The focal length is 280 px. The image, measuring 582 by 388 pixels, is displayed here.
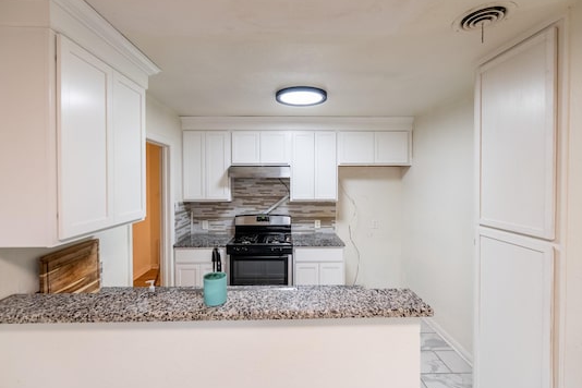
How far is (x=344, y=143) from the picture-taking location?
345cm

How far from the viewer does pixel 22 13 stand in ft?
3.37

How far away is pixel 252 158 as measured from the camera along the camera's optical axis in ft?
11.1

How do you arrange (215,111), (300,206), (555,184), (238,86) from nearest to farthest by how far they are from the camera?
1. (555,184)
2. (238,86)
3. (215,111)
4. (300,206)

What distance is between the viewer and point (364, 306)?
117 centimetres

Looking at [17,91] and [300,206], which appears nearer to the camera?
[17,91]

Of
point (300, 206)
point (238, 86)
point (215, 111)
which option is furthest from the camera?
point (300, 206)

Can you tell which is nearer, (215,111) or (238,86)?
(238,86)

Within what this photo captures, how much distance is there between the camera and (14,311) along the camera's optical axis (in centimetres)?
110

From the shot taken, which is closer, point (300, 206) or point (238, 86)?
point (238, 86)

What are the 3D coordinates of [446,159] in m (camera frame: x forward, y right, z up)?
(2.81, 1.57, 0.36)

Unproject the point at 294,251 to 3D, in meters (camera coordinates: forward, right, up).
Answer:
(3.29, 0.04, -0.66)

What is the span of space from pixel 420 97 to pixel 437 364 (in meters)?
2.45

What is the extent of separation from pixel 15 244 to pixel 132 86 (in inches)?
38.5

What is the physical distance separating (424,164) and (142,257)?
453cm

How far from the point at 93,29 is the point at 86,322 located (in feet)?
4.17

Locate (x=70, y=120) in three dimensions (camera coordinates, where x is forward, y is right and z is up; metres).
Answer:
(1.12, -0.91, 0.31)

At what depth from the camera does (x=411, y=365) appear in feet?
3.95

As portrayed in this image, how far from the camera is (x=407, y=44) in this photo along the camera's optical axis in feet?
4.99

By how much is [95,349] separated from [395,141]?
3.38 meters

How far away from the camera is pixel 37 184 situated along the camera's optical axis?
3.51 ft

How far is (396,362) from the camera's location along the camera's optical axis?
3.95ft

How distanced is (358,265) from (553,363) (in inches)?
102
